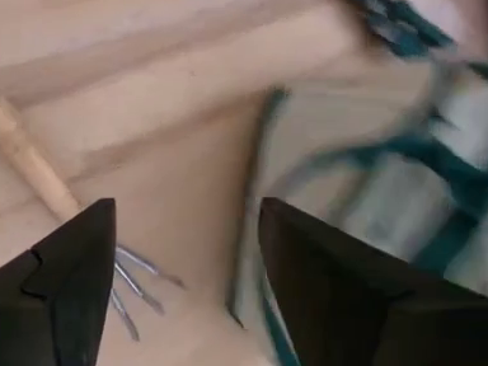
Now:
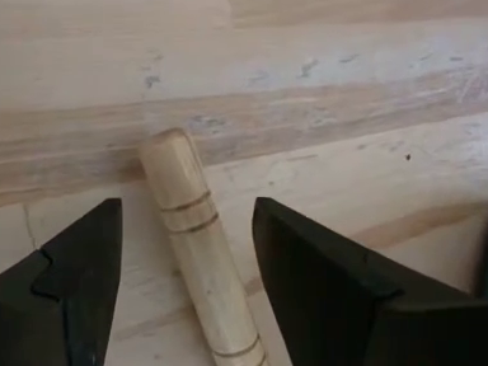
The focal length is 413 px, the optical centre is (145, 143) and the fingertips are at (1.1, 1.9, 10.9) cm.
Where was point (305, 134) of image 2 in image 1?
[111, 70]
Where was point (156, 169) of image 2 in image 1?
out of view
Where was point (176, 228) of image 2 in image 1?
[8, 152]
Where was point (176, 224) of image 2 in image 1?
[7, 150]
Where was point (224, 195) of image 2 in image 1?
[54, 121]
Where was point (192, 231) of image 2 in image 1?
[16, 152]
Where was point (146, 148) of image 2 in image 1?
out of view
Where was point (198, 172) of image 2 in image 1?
[11, 116]
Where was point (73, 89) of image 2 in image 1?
out of view
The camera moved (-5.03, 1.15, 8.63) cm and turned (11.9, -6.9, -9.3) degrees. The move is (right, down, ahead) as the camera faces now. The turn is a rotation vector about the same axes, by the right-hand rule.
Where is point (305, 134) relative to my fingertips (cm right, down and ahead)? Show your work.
Same point in image 1: (111, 70)
Lens distortion: small
With the camera's turn undone = (111, 70) rotated by (-11.9, 6.9, 9.3) degrees = (166, 156)
Parallax in x = 166 - 305 = -139 px
Pixels from centre = 166 - 145 = 21 px
Depth = (focal length × move right - pixels from centre × move ahead) / parallax = (413 × (-5.03) - 21 × 8.63) / (-139) = (-2077.39 - 181.23) / (-139) = -2258.62 / (-139) = 16.2 cm
Right of the camera = (x - centre x) × depth / focal length = (305 - 145) × 16.2 / 413 = 6.3 cm
Down from the camera = (y - centre y) × depth / focal length = (134 - 143) × 16.2 / 413 = -0.4 cm
From the fingertips = (right, down, depth) - fingertips = (6.3, -0.4, 16.2) - (1.1, 1.9, 10.9) = (5.2, -2.3, 5.3) cm
Would the fingertips close on that exact spot? no
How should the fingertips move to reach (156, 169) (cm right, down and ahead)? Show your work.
Same point in image 1: out of view, so can't triangulate
Depth ≈ 11.9 cm
Right of the camera = (x - centre x) × depth / focal length = (156 - 145) × 11.9 / 413 = 0.3 cm
Down from the camera = (y - centre y) × depth / focal length = (169 - 143) × 11.9 / 413 = 0.7 cm
From the fingertips = (right, down, depth) - fingertips = (0.3, 0.7, 11.9) - (1.1, 1.9, 10.9) = (-0.8, -1.2, 1.0) cm
Would the fingertips close on that exact spot? maybe
